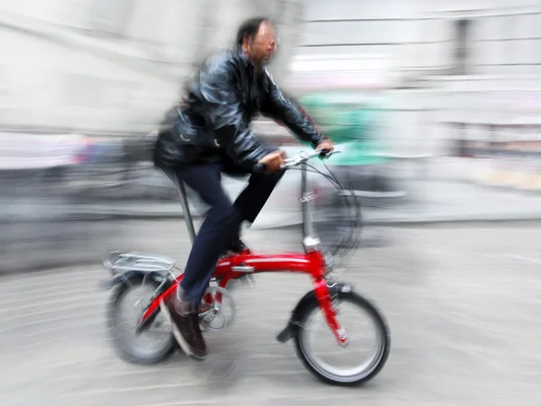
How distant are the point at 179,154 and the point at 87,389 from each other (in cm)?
126

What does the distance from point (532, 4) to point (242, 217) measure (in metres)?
10.1

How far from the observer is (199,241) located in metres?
3.54

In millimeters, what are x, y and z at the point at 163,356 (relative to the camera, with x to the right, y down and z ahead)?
(-582, 840, 3961)

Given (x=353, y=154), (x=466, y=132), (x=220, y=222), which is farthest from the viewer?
(x=466, y=132)

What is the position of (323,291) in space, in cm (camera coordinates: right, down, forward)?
(26, 43, 350)

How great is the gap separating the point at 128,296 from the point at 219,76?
136cm

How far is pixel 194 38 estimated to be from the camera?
1074 cm

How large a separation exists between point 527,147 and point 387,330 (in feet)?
24.7

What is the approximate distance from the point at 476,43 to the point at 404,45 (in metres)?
1.26

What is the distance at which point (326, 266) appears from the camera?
11.7 ft

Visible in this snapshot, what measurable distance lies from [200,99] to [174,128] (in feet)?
0.75

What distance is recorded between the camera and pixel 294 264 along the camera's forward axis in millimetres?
3558

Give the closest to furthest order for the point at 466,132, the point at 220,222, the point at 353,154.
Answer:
the point at 220,222, the point at 353,154, the point at 466,132

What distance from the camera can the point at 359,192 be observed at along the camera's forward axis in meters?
7.32

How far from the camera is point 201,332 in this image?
3.71 meters

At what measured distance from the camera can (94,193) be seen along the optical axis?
21.5ft

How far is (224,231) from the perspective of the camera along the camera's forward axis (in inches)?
138

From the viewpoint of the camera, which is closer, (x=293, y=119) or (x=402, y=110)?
(x=293, y=119)

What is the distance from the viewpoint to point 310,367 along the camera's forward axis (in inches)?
144

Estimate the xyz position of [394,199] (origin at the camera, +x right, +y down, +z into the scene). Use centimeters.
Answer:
(133, -4, 775)

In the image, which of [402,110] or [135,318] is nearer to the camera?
[135,318]
